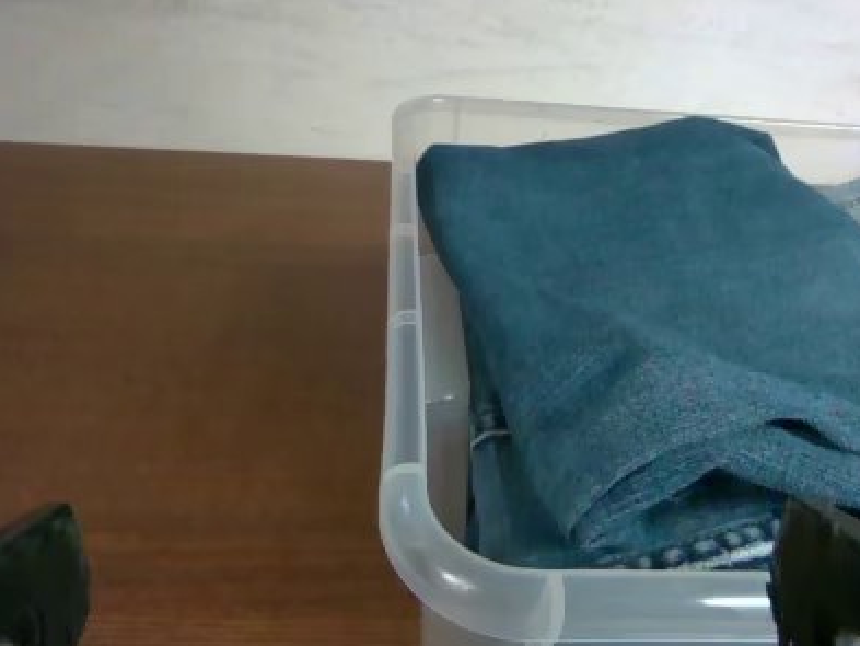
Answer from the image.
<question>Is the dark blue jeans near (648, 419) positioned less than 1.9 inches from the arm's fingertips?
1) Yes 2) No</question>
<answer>2) No</answer>
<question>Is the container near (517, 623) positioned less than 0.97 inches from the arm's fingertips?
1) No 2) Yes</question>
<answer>1) No</answer>
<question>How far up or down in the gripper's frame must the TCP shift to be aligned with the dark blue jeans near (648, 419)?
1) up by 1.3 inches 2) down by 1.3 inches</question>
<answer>2) down by 1.3 inches</answer>
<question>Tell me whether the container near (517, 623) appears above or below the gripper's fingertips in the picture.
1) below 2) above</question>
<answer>1) below</answer>
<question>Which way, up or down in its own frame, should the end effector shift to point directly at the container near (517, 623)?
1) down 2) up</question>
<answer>1) down</answer>
